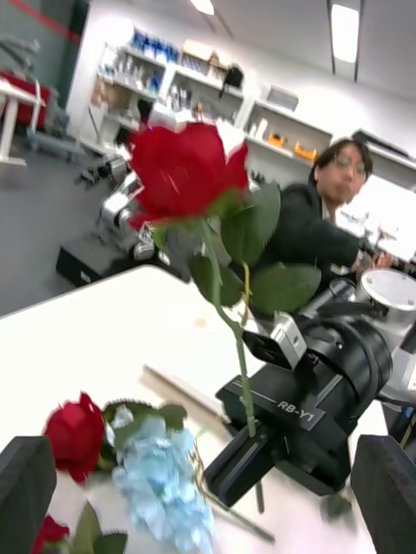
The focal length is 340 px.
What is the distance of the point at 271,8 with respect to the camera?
4236 mm

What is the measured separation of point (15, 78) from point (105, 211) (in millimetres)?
4412

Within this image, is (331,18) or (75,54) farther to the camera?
(75,54)

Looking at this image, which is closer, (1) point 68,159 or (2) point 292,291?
(2) point 292,291

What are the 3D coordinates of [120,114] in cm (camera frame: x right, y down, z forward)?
(-153.7, -291.3, 603.7)

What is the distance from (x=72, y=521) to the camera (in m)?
0.35

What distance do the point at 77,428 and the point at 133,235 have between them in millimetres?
1930

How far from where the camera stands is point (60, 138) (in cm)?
610.4

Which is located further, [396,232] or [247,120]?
[247,120]

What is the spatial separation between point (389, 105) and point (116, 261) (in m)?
4.70

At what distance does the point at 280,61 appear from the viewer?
201.85 inches

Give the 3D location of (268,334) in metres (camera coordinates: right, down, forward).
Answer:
(0.044, 0.040, 0.239)

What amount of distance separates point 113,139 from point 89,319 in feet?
20.36

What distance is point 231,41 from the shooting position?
5295mm

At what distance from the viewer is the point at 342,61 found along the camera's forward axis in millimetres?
4615

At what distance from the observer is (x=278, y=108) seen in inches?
204.24

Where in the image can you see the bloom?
[185,170]

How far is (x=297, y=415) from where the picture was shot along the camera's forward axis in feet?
0.80
